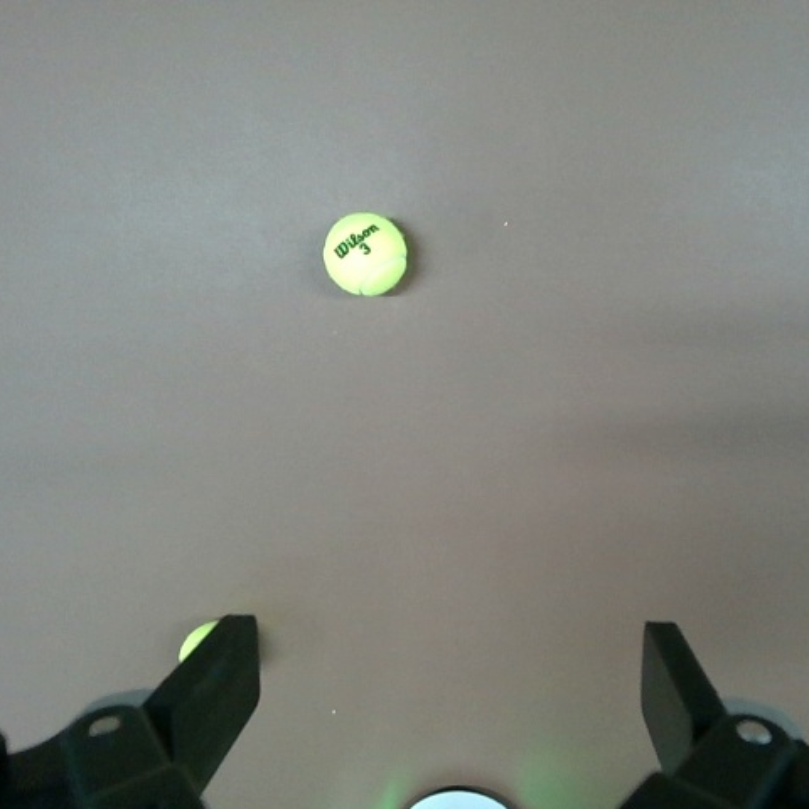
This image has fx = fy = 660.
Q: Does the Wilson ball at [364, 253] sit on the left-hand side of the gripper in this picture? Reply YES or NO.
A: YES
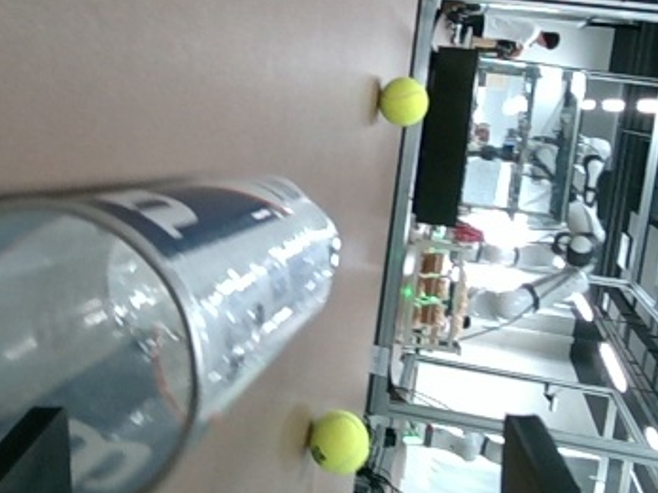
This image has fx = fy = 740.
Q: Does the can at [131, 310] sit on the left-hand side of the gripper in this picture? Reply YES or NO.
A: YES
